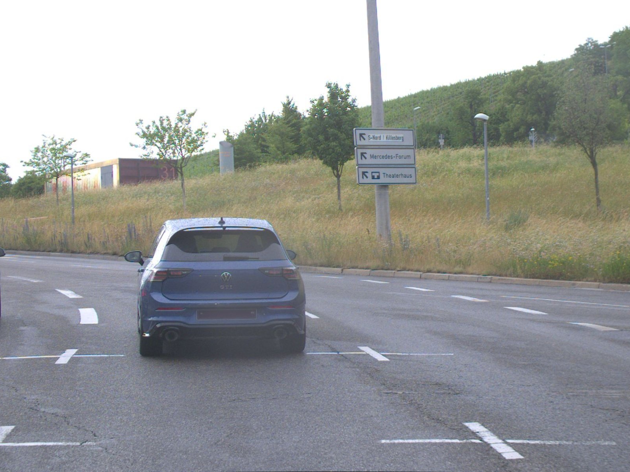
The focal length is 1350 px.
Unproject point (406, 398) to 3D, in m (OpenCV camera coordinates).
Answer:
(0.75, 1.33, 11.05)

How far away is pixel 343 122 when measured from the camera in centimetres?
5518

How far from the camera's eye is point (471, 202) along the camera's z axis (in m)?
52.7

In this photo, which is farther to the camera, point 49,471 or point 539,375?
point 539,375

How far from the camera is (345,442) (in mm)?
8995

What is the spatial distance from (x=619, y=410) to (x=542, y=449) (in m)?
1.83

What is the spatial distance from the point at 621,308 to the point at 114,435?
13.5 metres

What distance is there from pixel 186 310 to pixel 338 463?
5085 millimetres

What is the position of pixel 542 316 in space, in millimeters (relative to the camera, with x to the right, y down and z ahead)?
(3337, 1170, 19771)

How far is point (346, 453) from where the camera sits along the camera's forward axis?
8772 millimetres

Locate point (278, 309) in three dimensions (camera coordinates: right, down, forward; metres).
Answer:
(-0.35, 0.71, 13.20)

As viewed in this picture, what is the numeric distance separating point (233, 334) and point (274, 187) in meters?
57.9

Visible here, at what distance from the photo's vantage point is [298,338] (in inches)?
530

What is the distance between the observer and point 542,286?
2791 cm

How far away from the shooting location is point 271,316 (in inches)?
520

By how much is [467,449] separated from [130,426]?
261cm

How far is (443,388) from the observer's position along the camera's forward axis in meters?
11.6

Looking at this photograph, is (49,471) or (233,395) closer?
(49,471)

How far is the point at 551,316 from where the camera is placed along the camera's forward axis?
780 inches

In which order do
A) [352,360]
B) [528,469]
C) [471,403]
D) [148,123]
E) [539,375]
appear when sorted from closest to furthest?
[528,469] < [471,403] < [539,375] < [352,360] < [148,123]

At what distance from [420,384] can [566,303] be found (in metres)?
11.0

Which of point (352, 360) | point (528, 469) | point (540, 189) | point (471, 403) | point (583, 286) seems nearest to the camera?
point (528, 469)

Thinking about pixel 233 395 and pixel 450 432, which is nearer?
pixel 450 432
